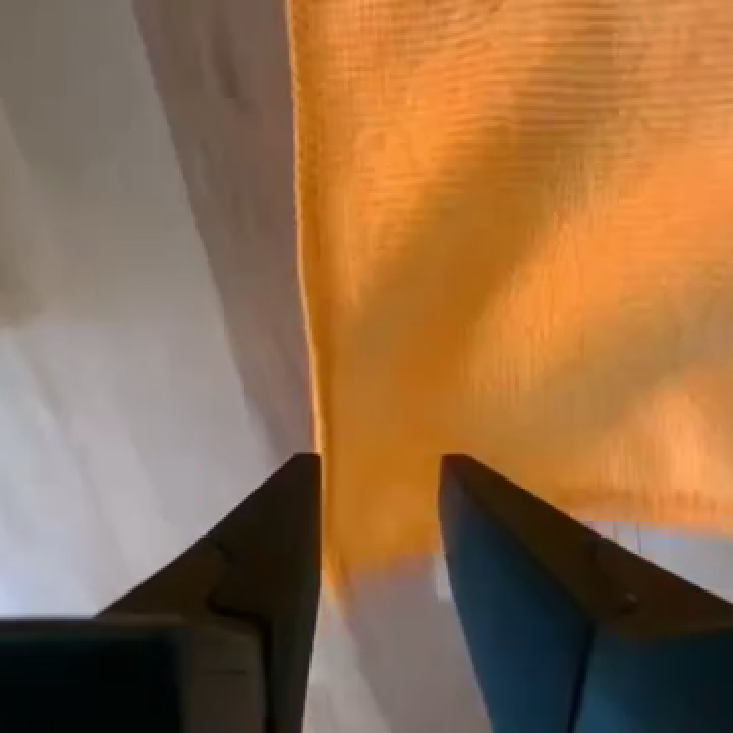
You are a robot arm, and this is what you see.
**You're trying to reach the orange cloth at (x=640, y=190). Move left or right? Reply in plain English.**
I'm going with right.

**Quick check: fingertips to the orange cloth, along the approach axis, how far? Reply in plain English.**
Still 3.2cm.

**In the robot's wrist image, does the tool tip move up or down to aim at the orange cloth? Reply in plain English.**
Up, in its own frame.

